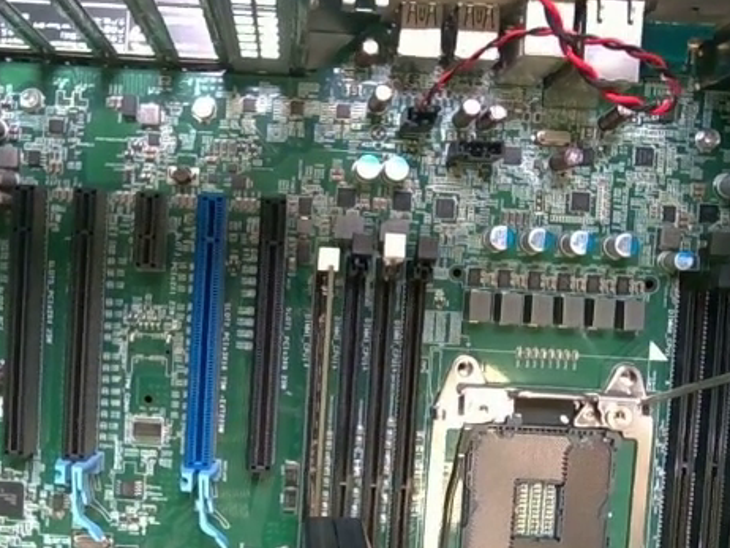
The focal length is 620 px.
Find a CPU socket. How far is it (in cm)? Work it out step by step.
Position in the image: (541, 506)
Opposite edges: (427, 485), (648, 498)
Apparent span = √((648 − 427)² + (498 − 485)²) = 221 px
Real span ≈ 7.8 cm
Depth = focal length × real span ÷ apparent span = 620 × 7.8 ÷ 221 = 21.9 cm
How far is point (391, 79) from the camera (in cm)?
21.1
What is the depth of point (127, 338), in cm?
21.4
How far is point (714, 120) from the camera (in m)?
0.21
